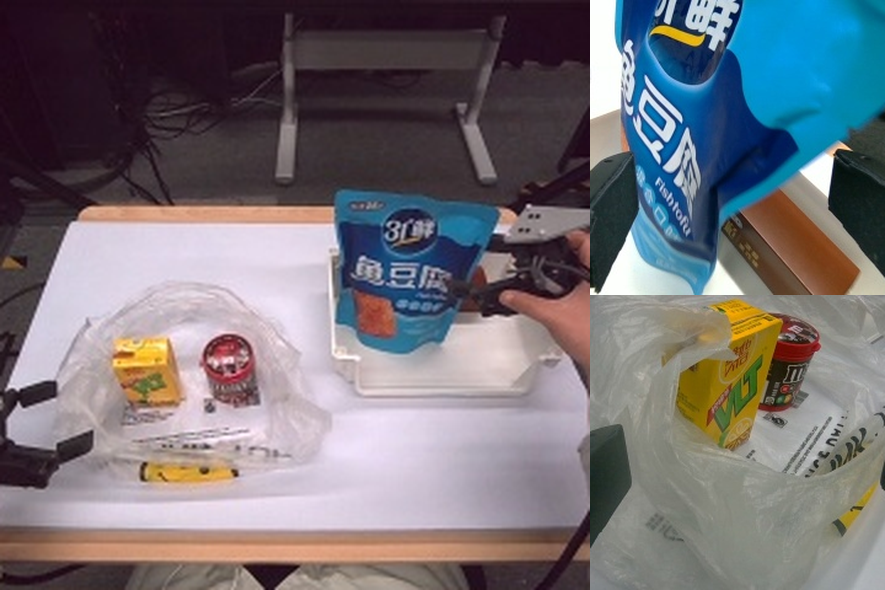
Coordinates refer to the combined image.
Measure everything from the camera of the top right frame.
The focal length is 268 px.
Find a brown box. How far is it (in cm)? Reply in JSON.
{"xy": [794, 245], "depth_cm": 21.2}
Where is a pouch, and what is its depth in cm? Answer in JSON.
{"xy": [710, 123], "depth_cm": 11.0}
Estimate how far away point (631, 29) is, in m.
0.16
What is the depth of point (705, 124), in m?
0.11
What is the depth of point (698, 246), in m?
0.15
